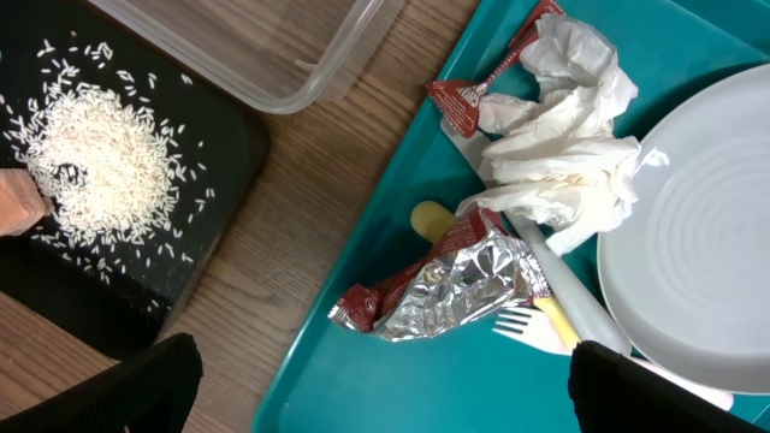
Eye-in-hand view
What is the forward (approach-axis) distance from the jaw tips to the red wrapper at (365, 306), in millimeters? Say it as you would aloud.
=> one hundred nine millimetres
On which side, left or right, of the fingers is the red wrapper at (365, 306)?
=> left
